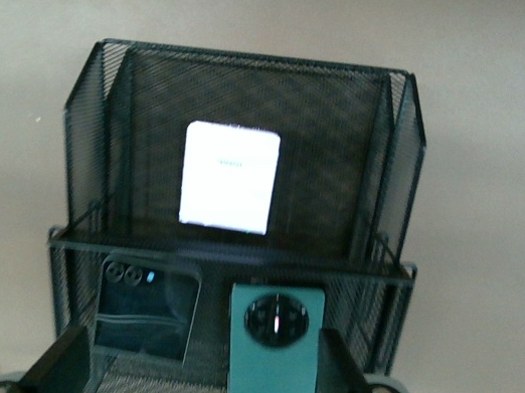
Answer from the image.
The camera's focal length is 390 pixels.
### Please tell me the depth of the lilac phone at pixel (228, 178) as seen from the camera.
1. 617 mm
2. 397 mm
2.

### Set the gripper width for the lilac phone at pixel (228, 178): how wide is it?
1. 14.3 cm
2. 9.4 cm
2.

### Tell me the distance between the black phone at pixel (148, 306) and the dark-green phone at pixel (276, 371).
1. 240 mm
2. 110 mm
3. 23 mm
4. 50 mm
2.

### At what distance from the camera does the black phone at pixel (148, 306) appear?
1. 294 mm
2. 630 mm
1.

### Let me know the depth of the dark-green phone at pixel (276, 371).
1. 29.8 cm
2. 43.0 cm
1.

